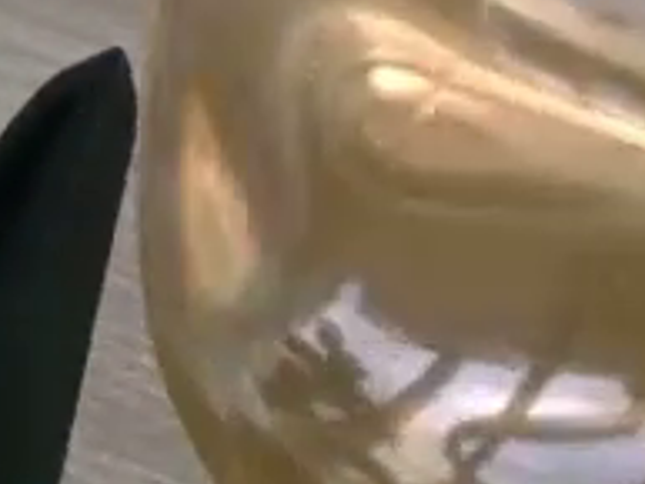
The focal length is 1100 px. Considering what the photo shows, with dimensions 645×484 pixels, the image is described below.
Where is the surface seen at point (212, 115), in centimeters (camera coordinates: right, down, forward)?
(-1.9, -2.3, 19.4)

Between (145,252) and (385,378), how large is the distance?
4.8 centimetres

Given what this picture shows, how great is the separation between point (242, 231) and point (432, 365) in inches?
1.58

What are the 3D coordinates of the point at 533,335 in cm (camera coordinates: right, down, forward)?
(3.3, 1.4, 16.9)

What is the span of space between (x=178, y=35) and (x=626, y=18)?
8.1 centimetres

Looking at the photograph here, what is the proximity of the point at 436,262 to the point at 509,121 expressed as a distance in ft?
0.09

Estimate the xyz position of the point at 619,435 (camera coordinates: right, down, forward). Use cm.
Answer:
(4.5, 2.9, 16.3)

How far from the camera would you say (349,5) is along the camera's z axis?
193 mm

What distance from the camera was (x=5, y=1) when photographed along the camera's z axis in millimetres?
219

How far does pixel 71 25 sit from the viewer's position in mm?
214

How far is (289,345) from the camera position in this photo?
0.585 ft

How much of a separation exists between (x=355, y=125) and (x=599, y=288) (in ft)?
0.16

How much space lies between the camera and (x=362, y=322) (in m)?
0.18

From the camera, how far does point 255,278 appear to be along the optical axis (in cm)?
18.4

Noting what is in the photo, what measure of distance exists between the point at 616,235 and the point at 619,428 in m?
0.03

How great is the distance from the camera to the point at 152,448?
0.610 feet

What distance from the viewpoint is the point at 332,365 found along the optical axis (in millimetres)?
175

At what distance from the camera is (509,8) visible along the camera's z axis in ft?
0.62
